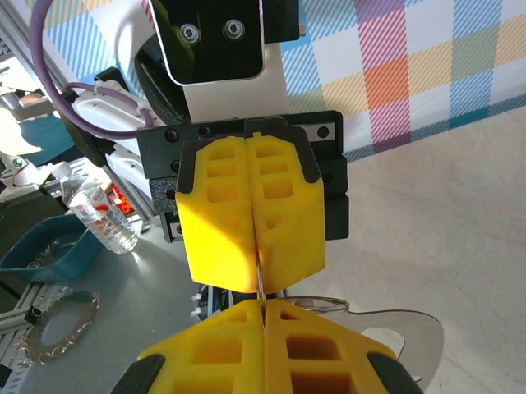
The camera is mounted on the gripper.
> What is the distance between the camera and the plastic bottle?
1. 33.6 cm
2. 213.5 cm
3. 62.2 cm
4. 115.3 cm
3
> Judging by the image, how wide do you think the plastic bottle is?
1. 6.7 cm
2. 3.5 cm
1
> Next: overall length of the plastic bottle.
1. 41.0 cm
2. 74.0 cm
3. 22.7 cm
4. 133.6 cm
3
